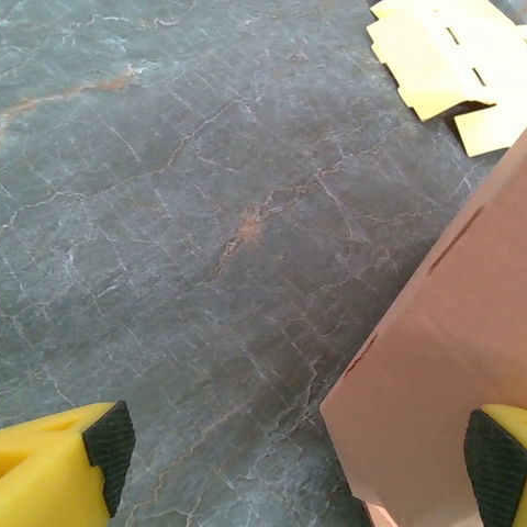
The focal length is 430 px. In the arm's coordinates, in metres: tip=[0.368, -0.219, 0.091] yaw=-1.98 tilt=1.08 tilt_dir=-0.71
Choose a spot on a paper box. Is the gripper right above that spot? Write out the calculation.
Paper box: at (523, 312)
Where the gripper would land: (194, 465)
Gap right in the picture ≈ 0.025 m
Gap up in the picture ≈ 0.014 m
Picture right, in the arm's axes = (cos(yaw), sin(yaw)) = (cos(-1.98), sin(-1.98)) = (-0.398, -0.917)
Picture up, in the arm's axes = (-sin(yaw), cos(yaw)) = (0.917, -0.398)
Move = gap right · picture right + gap up · picture up = 0.025 · (-0.398, -0.917) + 0.014 · (0.917, -0.398) = (0.003, -0.028) m
Goal = tip + move = (0.368, -0.219) + (0.003, -0.028) = (0.371, -0.247) m
Distance to move = √(0.003² + (-0.028)²) = 0.028 m
Lined up (within 0.02 m)? 0.028 ≥ 0.02, so no
